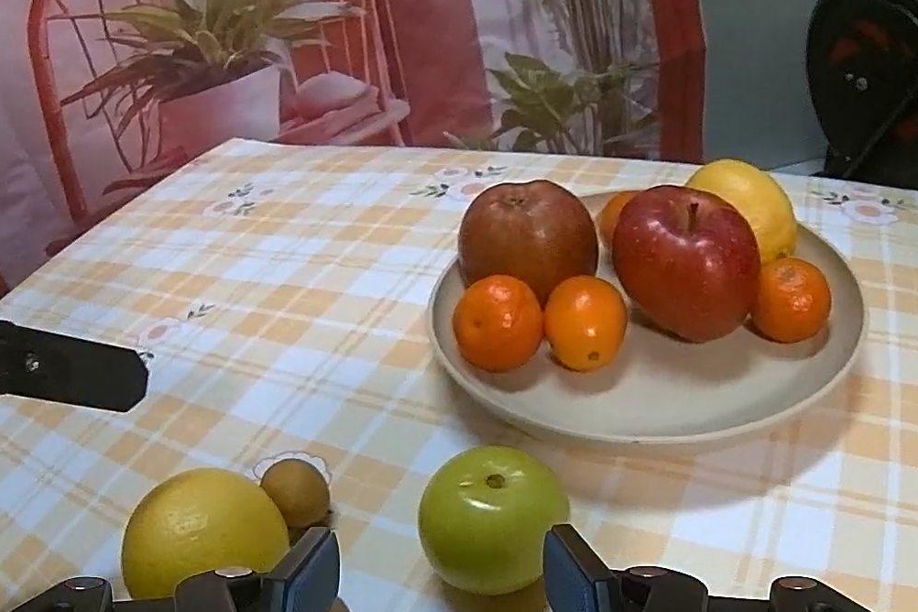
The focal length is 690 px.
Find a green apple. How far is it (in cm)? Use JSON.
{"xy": [493, 519], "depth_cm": 19.4}
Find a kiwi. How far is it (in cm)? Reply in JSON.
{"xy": [294, 490], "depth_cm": 24.1}
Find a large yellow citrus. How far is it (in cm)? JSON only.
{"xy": [205, 532], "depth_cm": 19.7}
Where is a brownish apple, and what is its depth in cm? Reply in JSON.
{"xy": [525, 239], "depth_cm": 29.1}
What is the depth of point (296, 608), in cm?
10.4
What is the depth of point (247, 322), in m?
0.381
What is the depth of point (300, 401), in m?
0.316
